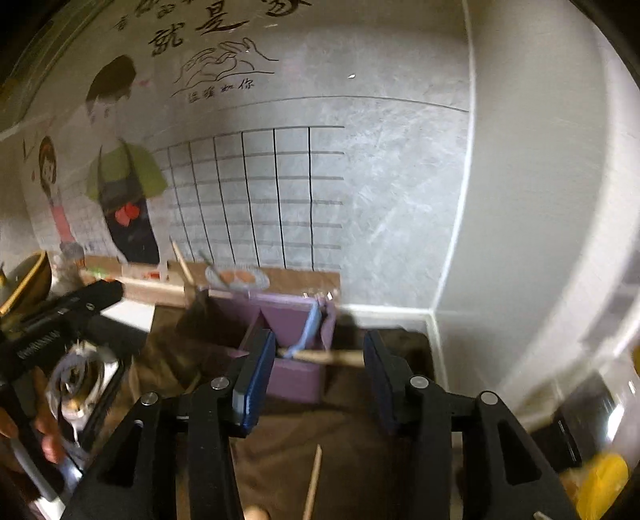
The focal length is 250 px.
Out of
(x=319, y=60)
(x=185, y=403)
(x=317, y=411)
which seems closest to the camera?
(x=185, y=403)

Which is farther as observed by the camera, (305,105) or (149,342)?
(149,342)

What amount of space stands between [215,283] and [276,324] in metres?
0.158

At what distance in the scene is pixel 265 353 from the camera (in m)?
0.091

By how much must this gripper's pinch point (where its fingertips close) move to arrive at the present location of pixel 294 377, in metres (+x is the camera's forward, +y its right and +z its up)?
(0.115, -0.027, -0.076)

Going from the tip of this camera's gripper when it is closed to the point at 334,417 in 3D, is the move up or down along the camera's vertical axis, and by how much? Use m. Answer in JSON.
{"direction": "down", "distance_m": 0.143}

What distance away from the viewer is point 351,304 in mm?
372

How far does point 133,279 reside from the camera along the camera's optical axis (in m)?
0.439

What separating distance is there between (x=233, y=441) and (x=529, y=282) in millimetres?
345

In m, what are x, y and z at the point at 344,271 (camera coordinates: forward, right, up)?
(0.340, 0.036, 0.000)

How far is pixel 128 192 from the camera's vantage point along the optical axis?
1.037ft

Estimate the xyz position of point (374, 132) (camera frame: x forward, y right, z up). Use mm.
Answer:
(231, 60, 150)

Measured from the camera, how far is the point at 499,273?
0.173 meters

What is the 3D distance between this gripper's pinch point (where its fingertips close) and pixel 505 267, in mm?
164

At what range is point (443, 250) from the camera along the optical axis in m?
0.295

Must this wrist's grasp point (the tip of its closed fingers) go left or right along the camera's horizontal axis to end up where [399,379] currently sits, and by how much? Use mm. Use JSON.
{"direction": "right", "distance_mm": 27}

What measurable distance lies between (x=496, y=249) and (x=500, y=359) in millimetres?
97

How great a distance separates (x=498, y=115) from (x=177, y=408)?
0.294 m

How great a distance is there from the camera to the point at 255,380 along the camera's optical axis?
7.7 centimetres

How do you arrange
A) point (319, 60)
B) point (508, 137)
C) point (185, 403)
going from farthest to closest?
point (319, 60) → point (508, 137) → point (185, 403)

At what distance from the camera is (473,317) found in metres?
0.218

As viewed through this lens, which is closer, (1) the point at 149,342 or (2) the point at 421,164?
(2) the point at 421,164

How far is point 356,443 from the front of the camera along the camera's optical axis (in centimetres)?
23.7

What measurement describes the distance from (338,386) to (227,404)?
0.872 ft

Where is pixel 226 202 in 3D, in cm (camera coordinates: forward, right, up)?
(30.7, -12.5, 9.3)

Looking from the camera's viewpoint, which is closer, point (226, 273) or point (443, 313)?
point (443, 313)
